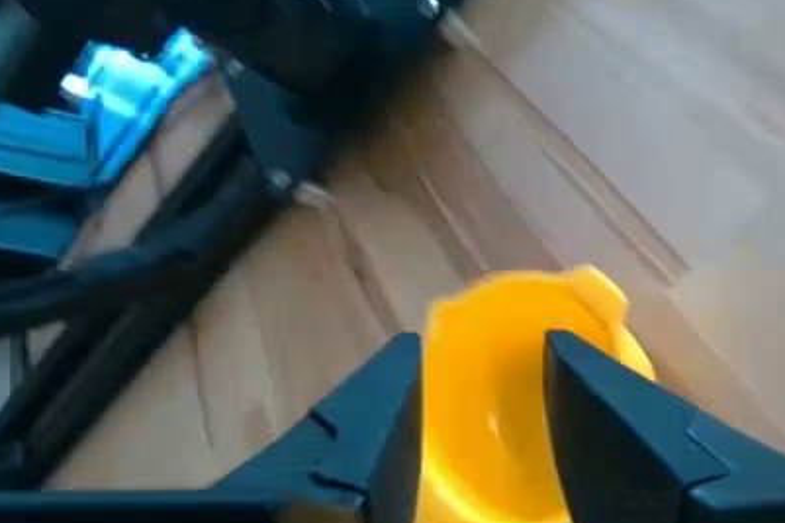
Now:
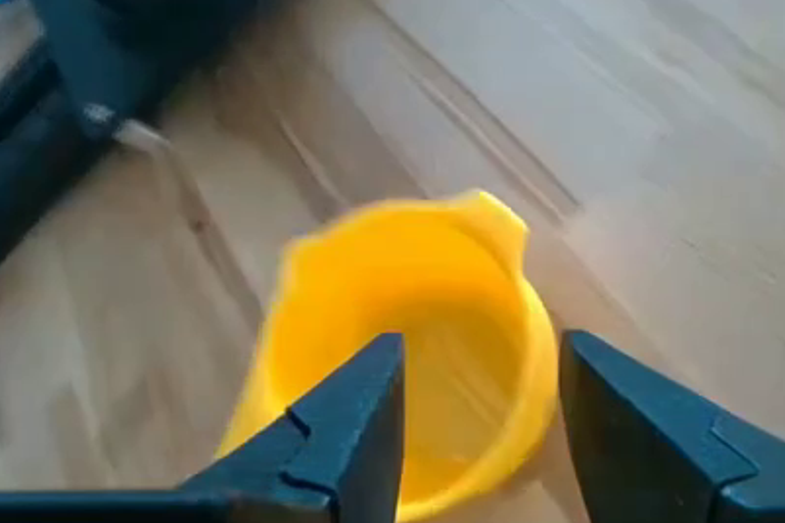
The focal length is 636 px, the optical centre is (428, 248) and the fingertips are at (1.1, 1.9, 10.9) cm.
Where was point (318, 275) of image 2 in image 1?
[455, 331]
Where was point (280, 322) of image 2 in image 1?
[427, 369]
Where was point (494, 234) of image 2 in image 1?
[599, 303]
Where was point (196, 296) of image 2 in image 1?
[361, 336]
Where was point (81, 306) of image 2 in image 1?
[268, 339]
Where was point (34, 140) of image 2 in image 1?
[229, 199]
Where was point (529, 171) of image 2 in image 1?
[641, 235]
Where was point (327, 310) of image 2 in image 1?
[464, 360]
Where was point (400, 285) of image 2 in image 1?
[522, 341]
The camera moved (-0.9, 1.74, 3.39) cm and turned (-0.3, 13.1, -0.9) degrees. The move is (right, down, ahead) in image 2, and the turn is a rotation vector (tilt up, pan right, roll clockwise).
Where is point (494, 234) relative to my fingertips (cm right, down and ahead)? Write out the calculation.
In image 1: (599, 303)
Lens distortion: small
Corrected for the turn = (599, 303) rotated by (0.3, -13.1, 0.9) degrees = (449, 299)
Parallax in y = 299 − 234 = 65 px
Pixels from centre = 299 − 248 = 51 px
Depth = (focal length × move down − pixels from centre × move ahead) ÷ parallax = (636 × 1.74 − 51 × 3.39) ÷ 65 = (1106.64 − 172.89) ÷ 65 = 933.75 ÷ 65 = 14.4 cm
Right of the camera = (x − centre x) × depth ÷ focal length = (494 − 428) × 14.4 ÷ 636 = 1.5 cm
Down from the camera = (y − centre y) × depth ÷ focal length = (234 − 248) × 14.4 ÷ 636 = -0.3 cm
From the fingertips = (right, down, depth) − fingertips = (1.5, -0.3, 14.4) − (1.1, 1.9, 10.9) = (0.4, -2.2, 3.5) cm
Between the fingers? no
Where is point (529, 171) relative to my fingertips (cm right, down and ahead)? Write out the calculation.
In image 1: (641, 235)
Lens distortion: small
Corrected for the turn = (641, 235) rotated by (0.3, -13.1, 0.9) degrees = (489, 234)
Parallax in y = 234 − 171 = 63 px
Pixels from centre = 234 − 248 = -14 px
Depth = (focal length × move down − pixels from centre × move ahead) ÷ parallax = (636 × 1.74 − (-14) × 3.39) ÷ 63 = (1106.64 − (-47.46)) ÷ 63 = 1154.1 ÷ 63 = 18.3 cm
Right of the camera = (x − centre x) × depth ÷ focal length = (529 − 428) × 18.3 ÷ 636 = 2.9 cm
Down from the camera = (y − centre y) × depth ÷ focal length = (171 − 248) × 18.3 ÷ 636 = -2.2 cm
From the fingertips = (right, down, depth) − fingertips = (2.9, -2.2, 18.3) − (1.1, 1.9, 10.9) = (1.8, -4.1, 7.4) cm
Between the fingers? no
